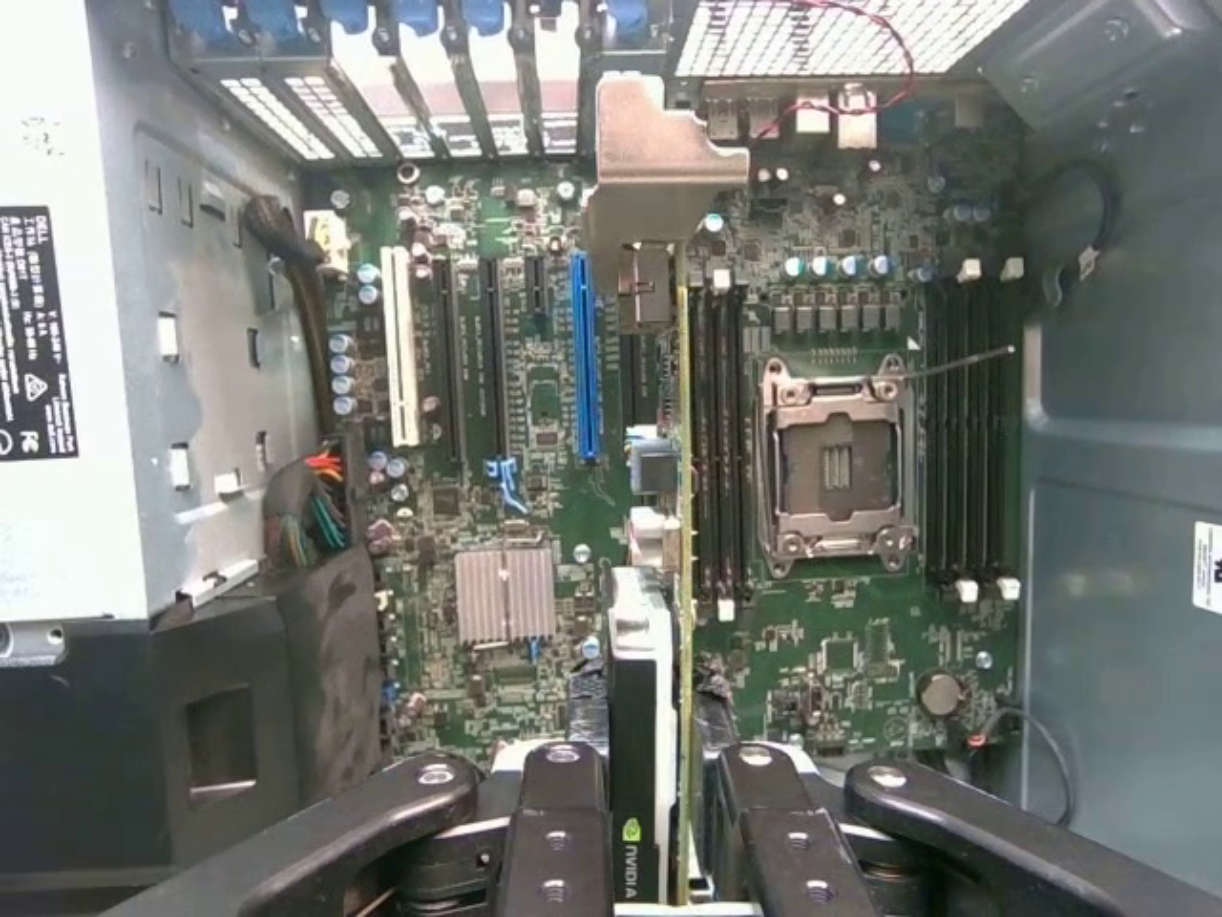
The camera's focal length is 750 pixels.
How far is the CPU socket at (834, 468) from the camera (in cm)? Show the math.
True size ≈ 8.4 cm
Edges: (832, 377), (837, 556)
Size in pixels = sqrt((837 - 832)^2 + (556 - 377)^2) = 179 px
Depth = focal length * true size / size in pixels = 750 * 8.4 / 179 = 35.2 cm
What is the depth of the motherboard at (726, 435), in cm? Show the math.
True size ≈ 30.1 cm
Edges: (370, 452), (1016, 422)
Size in pixels = sqrt((1016 - 370)^2 + (452 - 422)^2) = 647 px
Depth = focal length * true size / size in pixels = 750 * 30.1 / 647 = 34.9 cm
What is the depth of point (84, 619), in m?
0.198
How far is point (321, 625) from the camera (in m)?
0.261
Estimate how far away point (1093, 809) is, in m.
0.320
